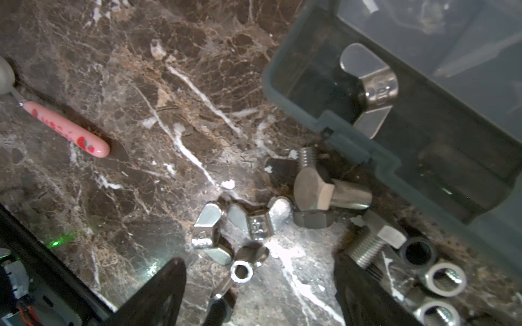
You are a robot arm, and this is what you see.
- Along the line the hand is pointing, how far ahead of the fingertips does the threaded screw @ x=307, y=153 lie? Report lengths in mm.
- 50 millimetres
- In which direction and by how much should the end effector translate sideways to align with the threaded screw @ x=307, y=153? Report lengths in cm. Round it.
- Right by 3 centimetres
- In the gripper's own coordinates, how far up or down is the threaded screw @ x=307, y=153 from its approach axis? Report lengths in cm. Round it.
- Up by 4 centimetres
